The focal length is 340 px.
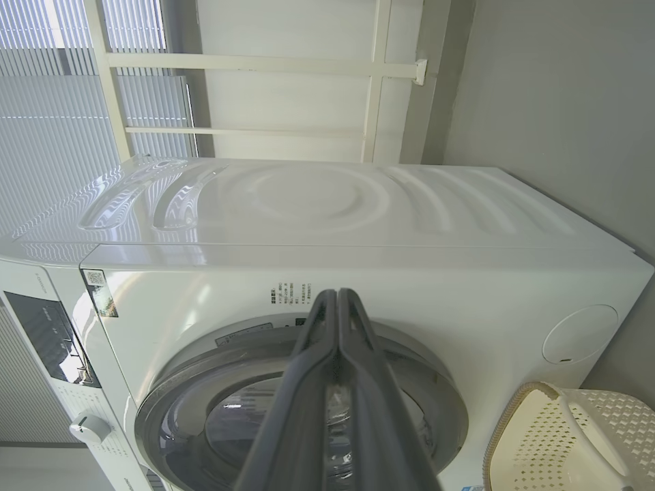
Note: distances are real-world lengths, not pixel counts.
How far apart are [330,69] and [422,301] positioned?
2.884 ft

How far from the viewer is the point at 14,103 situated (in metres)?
1.059

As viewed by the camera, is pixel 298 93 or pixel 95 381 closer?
pixel 95 381

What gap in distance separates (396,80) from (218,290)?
101.4 centimetres

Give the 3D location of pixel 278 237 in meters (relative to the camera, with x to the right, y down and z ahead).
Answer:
(-0.063, -0.010, 0.427)

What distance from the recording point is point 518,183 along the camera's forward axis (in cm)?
62.7

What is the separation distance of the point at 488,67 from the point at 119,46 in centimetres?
105.0

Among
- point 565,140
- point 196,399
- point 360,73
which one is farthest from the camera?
point 360,73

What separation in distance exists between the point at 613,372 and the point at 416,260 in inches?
13.91

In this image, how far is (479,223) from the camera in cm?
47.1

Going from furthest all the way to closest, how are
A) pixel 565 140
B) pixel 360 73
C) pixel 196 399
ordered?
pixel 360 73 > pixel 565 140 > pixel 196 399

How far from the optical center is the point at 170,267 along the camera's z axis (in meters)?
0.368

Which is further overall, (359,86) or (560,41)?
(359,86)

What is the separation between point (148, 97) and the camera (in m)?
1.067

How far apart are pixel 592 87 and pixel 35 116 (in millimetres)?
1523

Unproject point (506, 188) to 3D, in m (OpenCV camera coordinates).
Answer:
(0.324, -0.103, 0.598)

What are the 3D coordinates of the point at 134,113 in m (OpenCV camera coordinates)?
(-0.636, -0.436, 1.085)

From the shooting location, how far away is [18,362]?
1.543 meters

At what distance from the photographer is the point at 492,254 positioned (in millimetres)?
404

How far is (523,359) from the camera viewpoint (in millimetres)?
442

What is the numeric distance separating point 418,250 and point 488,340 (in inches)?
5.97

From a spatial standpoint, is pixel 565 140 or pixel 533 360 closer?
pixel 533 360

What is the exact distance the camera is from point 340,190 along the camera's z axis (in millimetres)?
566
